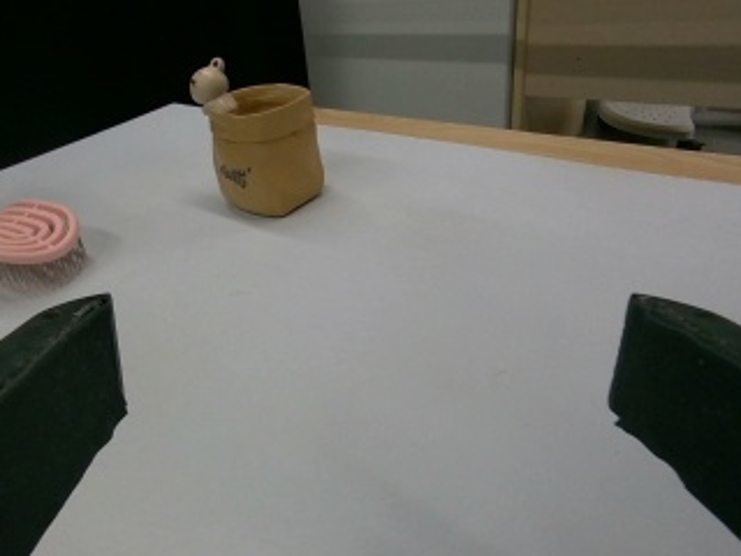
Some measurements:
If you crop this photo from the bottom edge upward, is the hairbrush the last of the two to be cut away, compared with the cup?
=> No
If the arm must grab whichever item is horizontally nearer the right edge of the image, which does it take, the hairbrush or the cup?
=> The cup
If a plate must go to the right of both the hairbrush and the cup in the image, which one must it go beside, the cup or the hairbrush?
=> The cup
